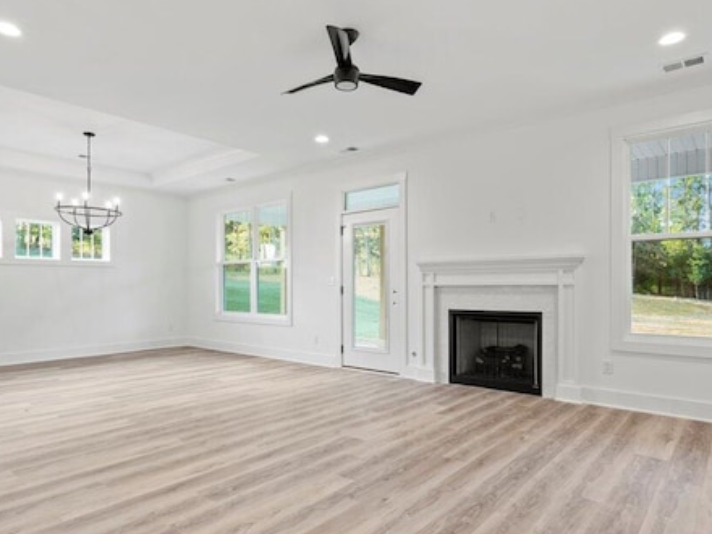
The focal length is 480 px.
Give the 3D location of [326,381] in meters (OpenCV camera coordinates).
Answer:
(-0.37, 1.40, 5.76)

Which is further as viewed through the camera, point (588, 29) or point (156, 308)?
point (156, 308)

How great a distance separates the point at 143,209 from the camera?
870 cm

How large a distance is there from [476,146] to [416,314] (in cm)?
209

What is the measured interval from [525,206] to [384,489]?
3.58 metres

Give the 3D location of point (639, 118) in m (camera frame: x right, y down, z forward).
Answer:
(2.62, -1.36, 4.57)

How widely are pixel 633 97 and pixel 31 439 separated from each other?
5874 mm

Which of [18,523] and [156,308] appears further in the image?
[156,308]

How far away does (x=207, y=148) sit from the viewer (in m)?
6.91

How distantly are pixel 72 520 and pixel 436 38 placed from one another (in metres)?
3.71

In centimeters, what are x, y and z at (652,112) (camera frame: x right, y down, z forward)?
(271, -140, 452)

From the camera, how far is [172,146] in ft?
22.1

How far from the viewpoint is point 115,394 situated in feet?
16.6

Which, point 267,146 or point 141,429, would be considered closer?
point 141,429

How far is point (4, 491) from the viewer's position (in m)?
2.61

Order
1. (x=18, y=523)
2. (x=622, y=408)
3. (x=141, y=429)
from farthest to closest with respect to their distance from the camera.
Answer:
(x=622, y=408), (x=141, y=429), (x=18, y=523)

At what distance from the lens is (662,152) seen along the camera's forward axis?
179 inches

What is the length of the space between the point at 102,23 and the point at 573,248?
14.6 ft

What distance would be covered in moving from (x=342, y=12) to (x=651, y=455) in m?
3.58

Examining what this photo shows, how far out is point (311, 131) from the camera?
18.2ft

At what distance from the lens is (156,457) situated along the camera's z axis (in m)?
3.15

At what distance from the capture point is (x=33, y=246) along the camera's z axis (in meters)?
7.38

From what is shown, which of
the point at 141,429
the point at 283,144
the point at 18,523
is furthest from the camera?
the point at 283,144
